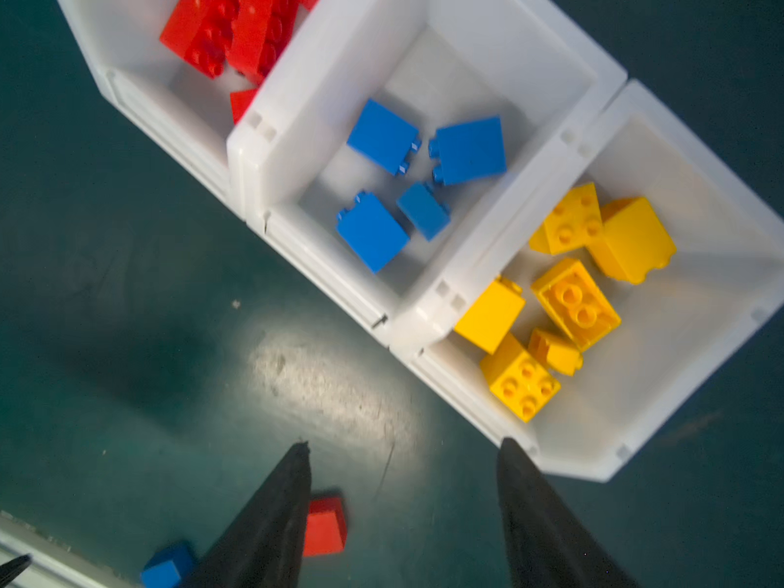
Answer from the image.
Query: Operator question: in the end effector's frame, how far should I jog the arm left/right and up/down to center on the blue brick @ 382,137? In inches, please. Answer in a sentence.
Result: The alignment correction needed for the blue brick @ 382,137 in the tool frame is 0.3 in left and 2.8 in up.
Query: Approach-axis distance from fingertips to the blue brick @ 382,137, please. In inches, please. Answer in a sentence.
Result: The forward offset of the blue brick @ 382,137 from the gripper's fingertips along the approach axis is 6.7 in.
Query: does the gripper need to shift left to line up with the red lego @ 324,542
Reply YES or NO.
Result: YES
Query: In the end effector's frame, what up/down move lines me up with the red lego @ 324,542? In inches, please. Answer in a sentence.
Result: For the arm to point straight at the red lego @ 324,542, its up/down shift in gripper coordinates is 7.7 in down.
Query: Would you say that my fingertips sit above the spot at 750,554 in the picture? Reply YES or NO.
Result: YES.
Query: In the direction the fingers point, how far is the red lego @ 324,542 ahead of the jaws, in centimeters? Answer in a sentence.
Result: The red lego @ 324,542 lies ahead of the gripper tips, along the gripper axis, by 8.4 cm.
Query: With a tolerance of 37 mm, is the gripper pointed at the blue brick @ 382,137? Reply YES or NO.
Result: NO
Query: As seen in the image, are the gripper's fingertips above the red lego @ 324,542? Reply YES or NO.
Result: YES.
